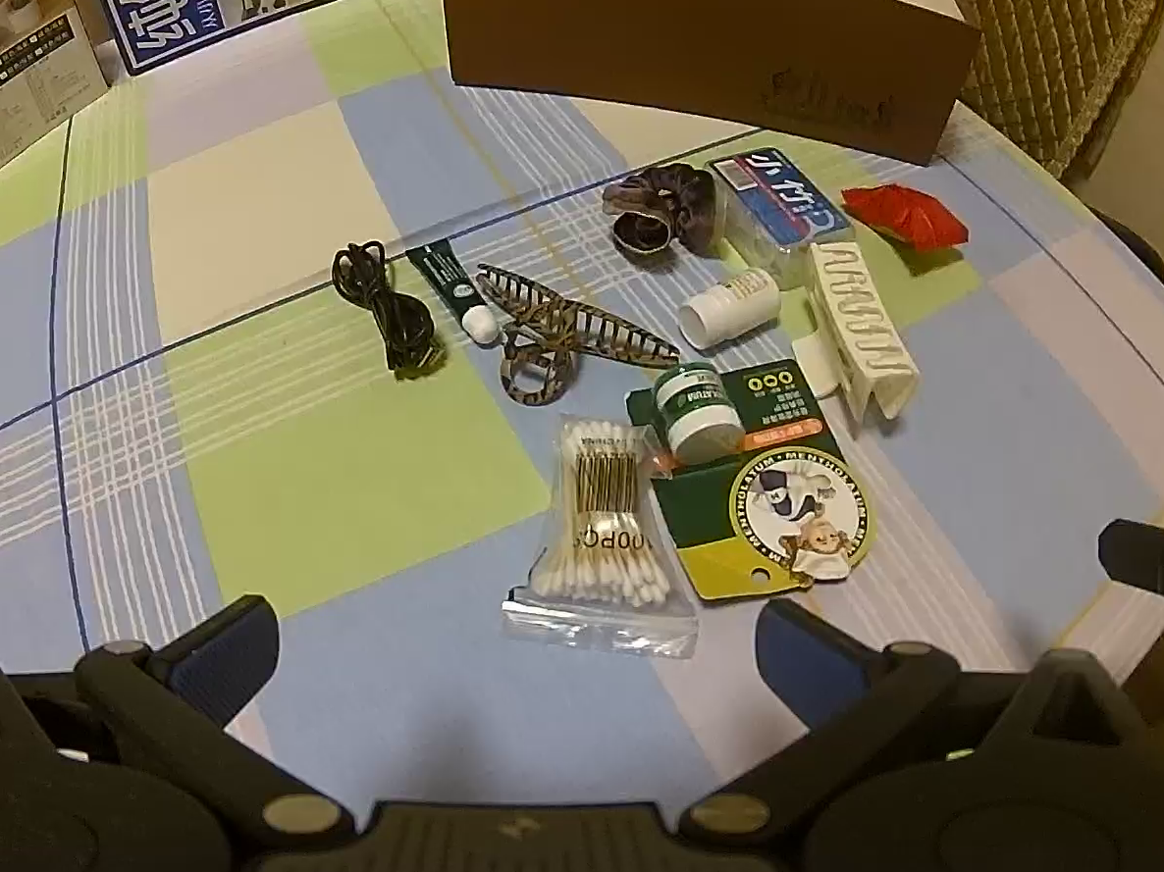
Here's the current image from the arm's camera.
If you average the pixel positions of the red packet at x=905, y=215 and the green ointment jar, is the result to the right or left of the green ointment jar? Right.
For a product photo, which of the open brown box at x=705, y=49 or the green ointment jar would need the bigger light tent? The open brown box.
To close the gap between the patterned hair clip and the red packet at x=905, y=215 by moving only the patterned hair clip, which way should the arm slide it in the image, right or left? Right.
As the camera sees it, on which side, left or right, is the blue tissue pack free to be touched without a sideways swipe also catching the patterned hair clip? Right.
